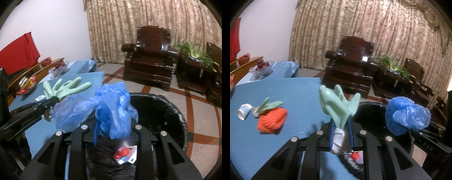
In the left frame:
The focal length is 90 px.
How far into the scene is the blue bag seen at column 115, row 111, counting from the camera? 0.085 meters
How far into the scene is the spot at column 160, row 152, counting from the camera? 0.047 meters
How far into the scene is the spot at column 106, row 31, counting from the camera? 1.895 meters
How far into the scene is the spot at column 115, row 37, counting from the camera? 1.904 meters
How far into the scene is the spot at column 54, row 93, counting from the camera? 0.155 meters
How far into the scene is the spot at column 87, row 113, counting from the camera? 0.097 meters
